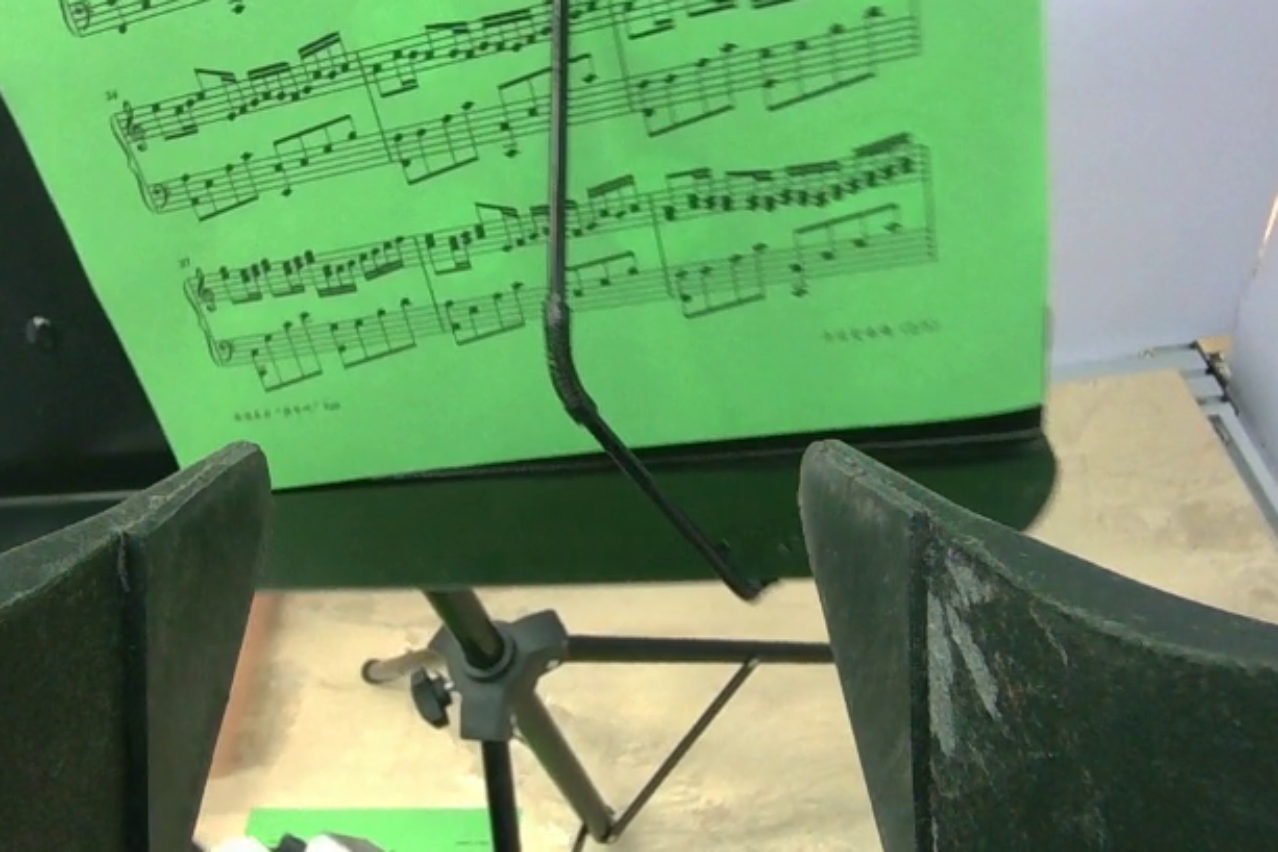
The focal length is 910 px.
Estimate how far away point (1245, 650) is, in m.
0.06
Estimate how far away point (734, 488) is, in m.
0.19
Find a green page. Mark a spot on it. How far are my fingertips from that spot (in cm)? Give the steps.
Where the fingertips would meet: pixel (534, 459), depth ≈ 15.0 cm
Green page: pixel (259, 13), depth ≈ 18.1 cm
Forward = object depth - fingertip depth = 18.1 - 15.0 = 3.1 cm
Right of the fingertips ≈ -5.6 cm
Down from the fingertips ≈ -8.6 cm
Straight-line distance = √(forward² + right² + down²) = √(3.1² + (-5.6)² + (-8.6)²) = 10.7 cm
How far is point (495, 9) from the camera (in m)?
0.17
